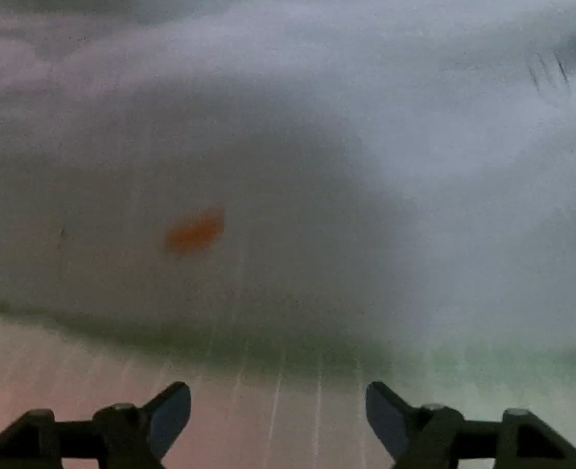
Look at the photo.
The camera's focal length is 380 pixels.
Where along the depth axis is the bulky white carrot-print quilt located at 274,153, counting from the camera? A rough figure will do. 25 cm
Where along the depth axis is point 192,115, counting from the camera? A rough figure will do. 24 cm
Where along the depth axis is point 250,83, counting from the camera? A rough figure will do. 23 cm
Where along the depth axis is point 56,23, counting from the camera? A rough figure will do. 22 cm
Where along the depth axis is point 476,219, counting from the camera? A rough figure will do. 26 cm
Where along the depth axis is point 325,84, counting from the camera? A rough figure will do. 22 cm
